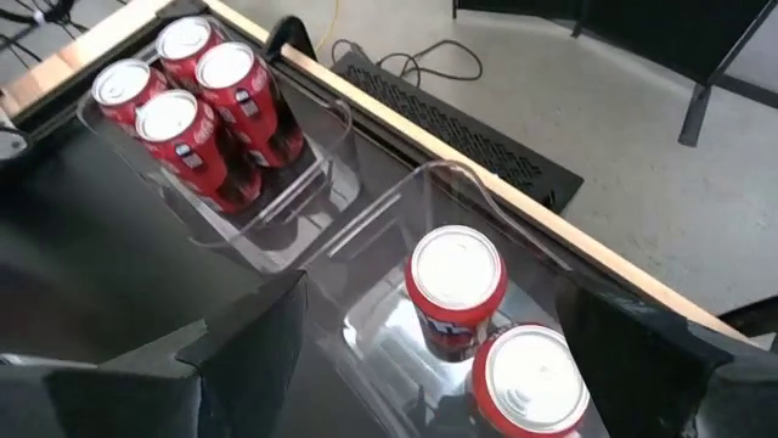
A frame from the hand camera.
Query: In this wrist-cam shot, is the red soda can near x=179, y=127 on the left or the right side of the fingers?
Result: left
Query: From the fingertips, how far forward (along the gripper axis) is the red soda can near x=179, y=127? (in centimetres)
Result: 23.7
